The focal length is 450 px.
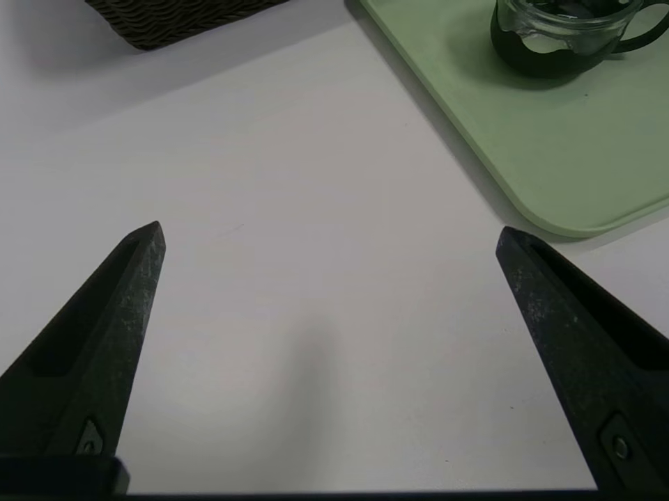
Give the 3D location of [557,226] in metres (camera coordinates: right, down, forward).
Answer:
(0.115, -0.012, 0.242)

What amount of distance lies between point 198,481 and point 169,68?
27.8 centimetres

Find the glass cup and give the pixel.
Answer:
(557, 35)

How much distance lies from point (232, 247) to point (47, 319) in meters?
0.113

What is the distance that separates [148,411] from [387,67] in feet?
0.855

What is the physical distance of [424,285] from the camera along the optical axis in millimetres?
240

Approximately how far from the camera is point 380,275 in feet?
0.800

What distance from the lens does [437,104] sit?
295 millimetres

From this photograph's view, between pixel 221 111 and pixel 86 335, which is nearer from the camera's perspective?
pixel 86 335

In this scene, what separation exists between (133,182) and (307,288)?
0.136 m

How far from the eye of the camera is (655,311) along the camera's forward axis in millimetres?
229

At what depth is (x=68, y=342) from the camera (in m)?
0.077

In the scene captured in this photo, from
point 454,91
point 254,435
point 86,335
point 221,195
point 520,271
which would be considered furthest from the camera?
point 454,91

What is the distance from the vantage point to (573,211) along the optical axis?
253mm

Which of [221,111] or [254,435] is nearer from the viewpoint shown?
[254,435]

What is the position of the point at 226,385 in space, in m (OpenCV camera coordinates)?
(-0.054, 0.068, 0.221)

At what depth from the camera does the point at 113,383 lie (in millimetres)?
83

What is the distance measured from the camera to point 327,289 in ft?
0.792
